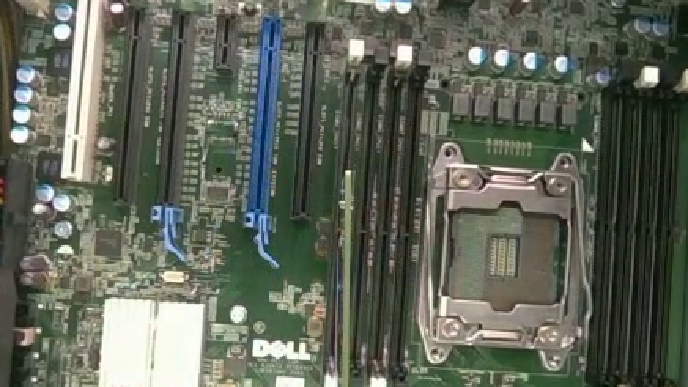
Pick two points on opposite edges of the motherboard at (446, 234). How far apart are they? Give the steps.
Physical size: about 30.2 cm
Edges: (35, 212), (681, 247)
Size in the image = sqrt((681 - 35)^2 + (247 - 212)^2) = 647 px
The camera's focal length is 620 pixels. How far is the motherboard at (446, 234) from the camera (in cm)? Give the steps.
Distance from the camera = focal length * physical size / size in the image = 620 * 30.2 / 647 = 28.9 cm
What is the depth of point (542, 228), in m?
0.29
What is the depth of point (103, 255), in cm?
28.4
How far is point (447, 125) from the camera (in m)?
0.29
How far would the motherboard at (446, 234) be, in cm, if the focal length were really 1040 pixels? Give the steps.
Distance from the camera = focal length * physical size / size in the image = 1040 * 30.2 / 647 = 48.5 cm
